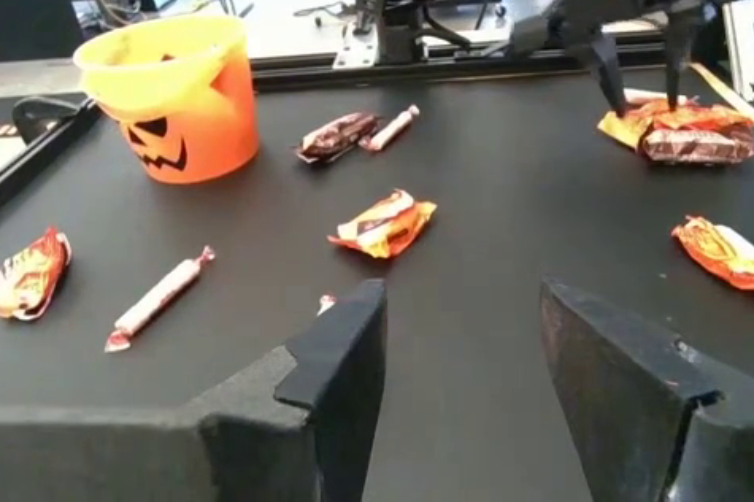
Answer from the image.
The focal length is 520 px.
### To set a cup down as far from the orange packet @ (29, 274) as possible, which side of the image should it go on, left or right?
right

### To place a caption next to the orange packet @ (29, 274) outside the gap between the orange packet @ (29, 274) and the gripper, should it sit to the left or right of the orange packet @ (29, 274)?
left

